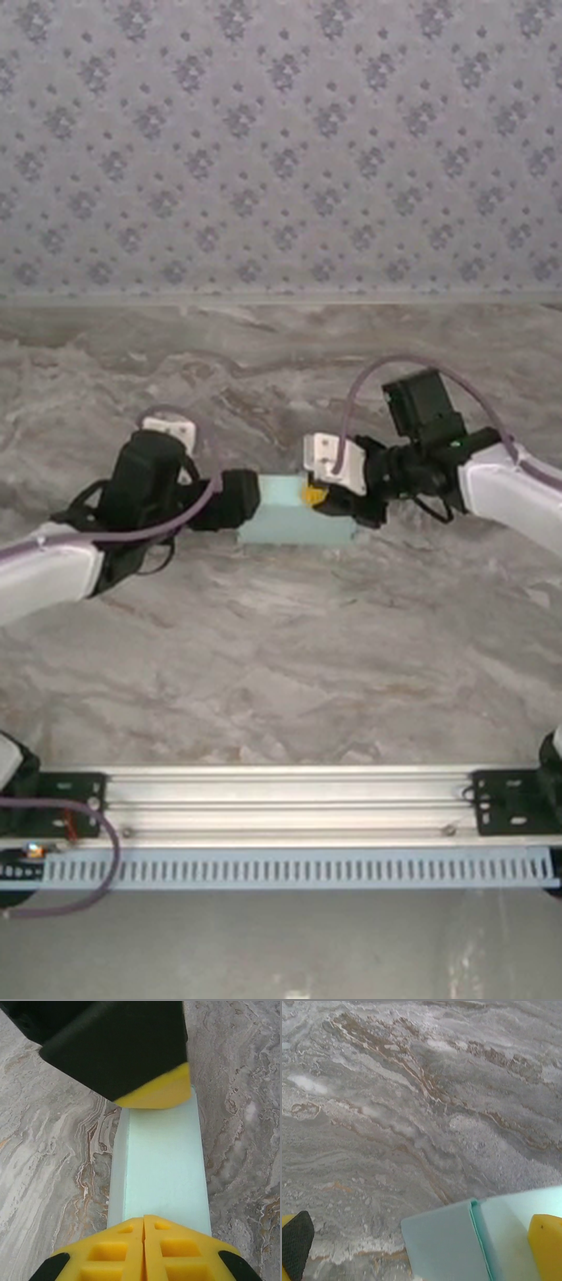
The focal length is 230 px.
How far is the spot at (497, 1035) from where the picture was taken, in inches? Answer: Approx. 12.7 inches.
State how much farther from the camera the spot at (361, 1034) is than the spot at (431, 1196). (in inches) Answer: Approx. 1.5 inches.
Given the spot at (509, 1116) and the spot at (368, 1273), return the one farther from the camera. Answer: The spot at (509, 1116).
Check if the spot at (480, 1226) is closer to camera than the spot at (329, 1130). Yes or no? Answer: Yes.
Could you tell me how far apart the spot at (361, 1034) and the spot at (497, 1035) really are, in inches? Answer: Approx. 7.6 inches.
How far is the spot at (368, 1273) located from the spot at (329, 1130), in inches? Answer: Approx. 4.4 inches.
